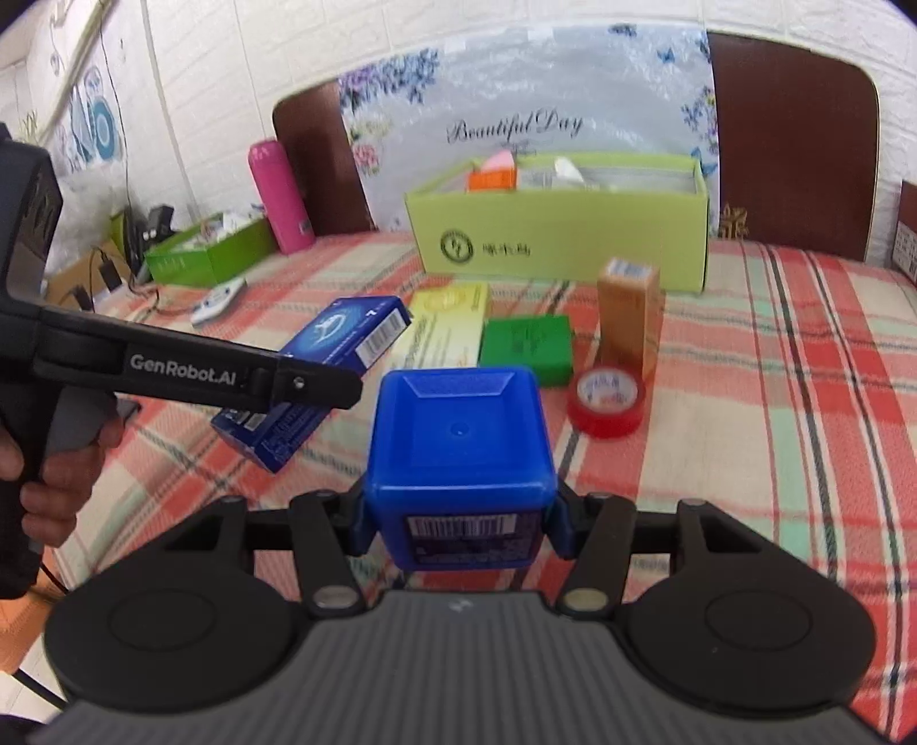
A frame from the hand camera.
[request] Viewing this photo on a small screen that starts at the top and scrolls down, which of the pink bottle at 269,164 or the red tape roll comes into view last?
[reply] the red tape roll
[request] Splitting the picture with one vertical line so the pink bottle at 269,164 and the red tape roll land on different sides, which side gets the pink bottle at 269,164: right or left?
[reply] left
[request] Of left or right, which half of the picture contains the red tape roll?
[reply] right
[request] Which vertical edge of the picture, right or left, is nearest to the brown box at 629,288?
[reply] right
[request] If the camera's view of one object were obstructed by the other after lining them up, which would be getting obstructed, the red tape roll or the pink bottle at 269,164?
[reply] the pink bottle
[request] In a depth map coloured red for near and blue for far, would the red tape roll be redder than the pink bottle at 269,164?
[reply] yes
